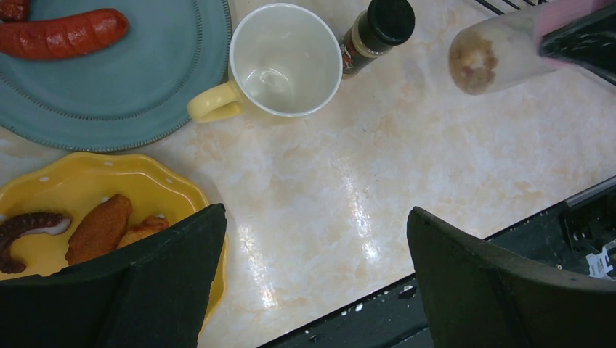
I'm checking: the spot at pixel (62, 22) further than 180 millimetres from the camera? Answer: Yes.
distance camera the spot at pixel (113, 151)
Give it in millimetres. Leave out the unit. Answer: 266
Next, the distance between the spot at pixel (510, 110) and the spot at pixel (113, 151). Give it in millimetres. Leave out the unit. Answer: 457
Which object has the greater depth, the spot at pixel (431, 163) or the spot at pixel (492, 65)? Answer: spot at pixel (431, 163)
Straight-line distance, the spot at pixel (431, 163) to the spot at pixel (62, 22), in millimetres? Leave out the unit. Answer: 376
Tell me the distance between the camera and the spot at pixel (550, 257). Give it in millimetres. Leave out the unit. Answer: 425
